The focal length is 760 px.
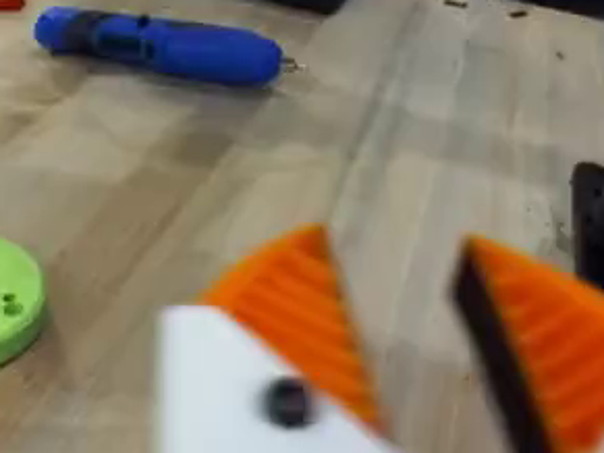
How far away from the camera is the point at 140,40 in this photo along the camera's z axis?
0.601 m

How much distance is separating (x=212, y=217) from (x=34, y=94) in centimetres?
19.9

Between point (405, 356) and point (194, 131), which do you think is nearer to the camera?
point (405, 356)

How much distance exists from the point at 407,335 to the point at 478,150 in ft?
0.770

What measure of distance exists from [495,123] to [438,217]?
6.54 inches

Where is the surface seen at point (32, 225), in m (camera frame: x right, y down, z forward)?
(-0.161, -0.001, 0.436)

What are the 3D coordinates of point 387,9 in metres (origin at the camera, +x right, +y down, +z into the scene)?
(0.091, -0.237, 0.840)

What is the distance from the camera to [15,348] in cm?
34.9

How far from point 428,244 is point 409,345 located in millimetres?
97

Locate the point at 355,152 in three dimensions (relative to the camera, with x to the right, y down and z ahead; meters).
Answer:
(0.039, -0.055, 0.572)

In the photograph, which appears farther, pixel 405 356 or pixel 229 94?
pixel 229 94

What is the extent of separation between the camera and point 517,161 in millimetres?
606

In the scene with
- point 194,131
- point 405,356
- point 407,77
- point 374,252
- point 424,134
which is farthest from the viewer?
point 407,77

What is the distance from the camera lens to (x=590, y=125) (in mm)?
681

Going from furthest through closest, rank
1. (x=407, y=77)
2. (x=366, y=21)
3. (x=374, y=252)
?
(x=366, y=21)
(x=407, y=77)
(x=374, y=252)

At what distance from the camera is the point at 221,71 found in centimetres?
60.8

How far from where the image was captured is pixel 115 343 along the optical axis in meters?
0.373

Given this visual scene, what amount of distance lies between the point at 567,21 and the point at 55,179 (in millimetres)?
655

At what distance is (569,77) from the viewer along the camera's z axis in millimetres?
762

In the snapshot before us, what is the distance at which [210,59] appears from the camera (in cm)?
60.2

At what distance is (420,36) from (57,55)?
370 mm

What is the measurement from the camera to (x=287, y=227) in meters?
0.480
